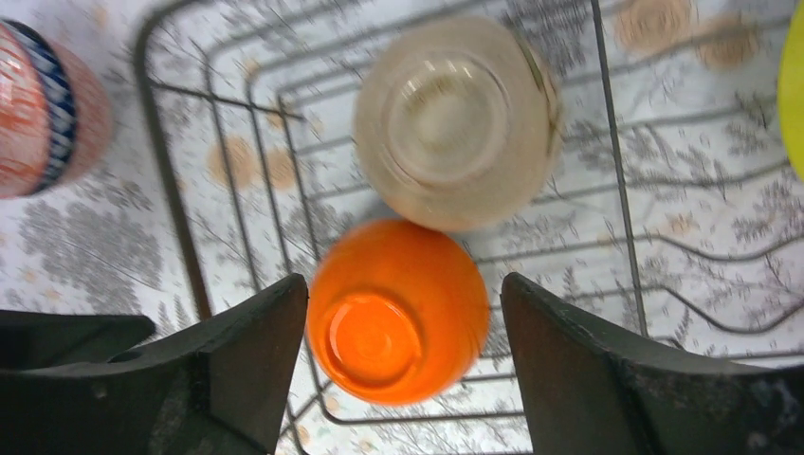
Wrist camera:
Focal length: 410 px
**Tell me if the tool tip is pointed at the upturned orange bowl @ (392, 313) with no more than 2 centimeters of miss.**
no

